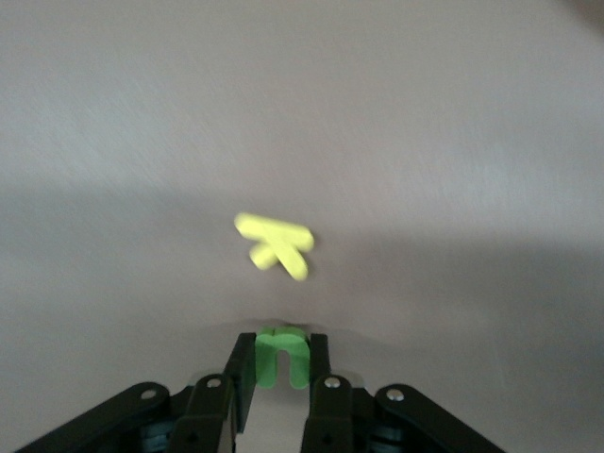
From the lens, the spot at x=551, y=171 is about 164 mm away.
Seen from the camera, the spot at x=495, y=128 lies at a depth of 163 mm.
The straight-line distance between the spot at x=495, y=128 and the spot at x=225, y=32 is 128 mm.
